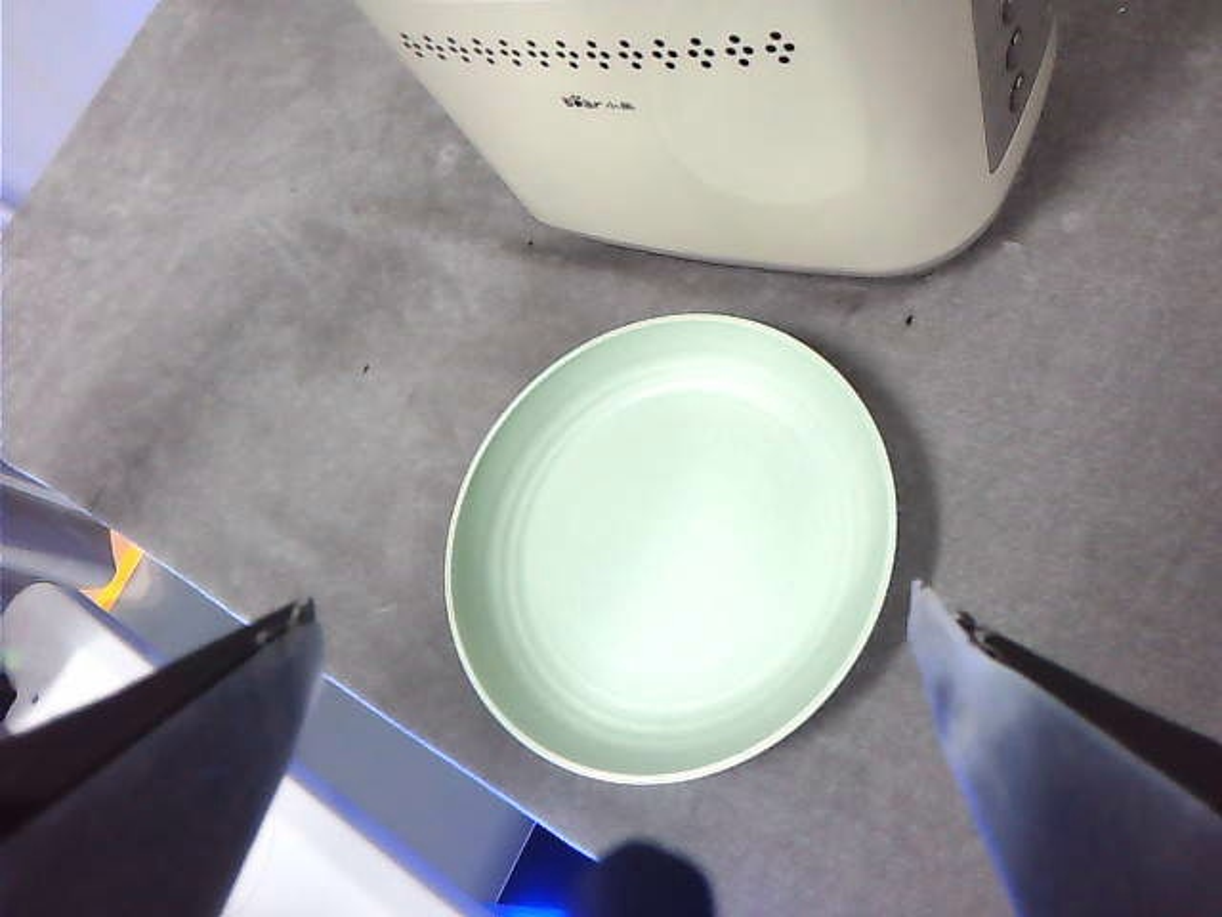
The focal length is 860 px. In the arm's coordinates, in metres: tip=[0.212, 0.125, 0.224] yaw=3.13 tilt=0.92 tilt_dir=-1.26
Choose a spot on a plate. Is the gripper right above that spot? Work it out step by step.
Plate: pixel (673, 551)
Where the gripper would land: (850, 791)
Offset right in the picture ≈ -0.063 m
Offset up in the picture ≈ 0.098 m
Picture right, in the arm's axes = (cos(yaw), sin(yaw)) = (cos(3.13), sin(3.13)) = (-1.000, 0.012)
Picture up, in the arm's axes = (-sin(yaw), cos(yaw)) = (-0.012, -1.000)
Move = offset right × picture right + offset up × picture up = -0.063 × (-1.000, 0.012) + 0.098 × (-0.012, -1.000) = (0.062, -0.099) m
New position = tip + move = (0.212, 0.125) + (0.062, -0.099) = (0.274, 0.026) m
Length of the move = √(0.062² + (-0.099)²) = 0.117 m
Lined up (within 0.02 m)? 0.117 ≥ 0.02, so no
